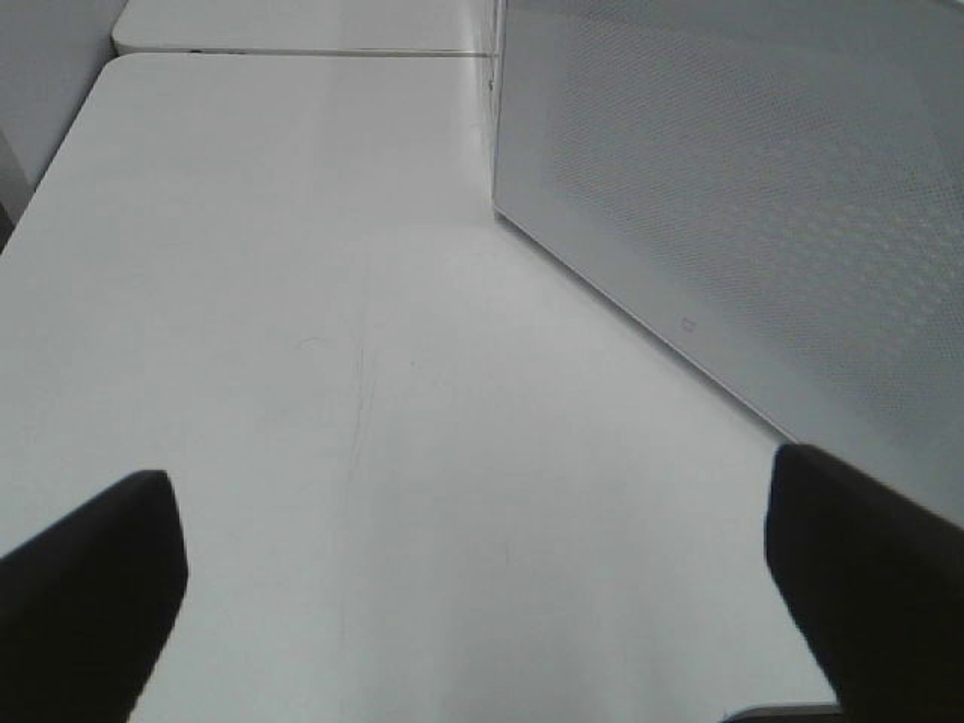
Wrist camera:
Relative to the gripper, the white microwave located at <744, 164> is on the right.
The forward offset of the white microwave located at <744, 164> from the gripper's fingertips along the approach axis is 261 mm.
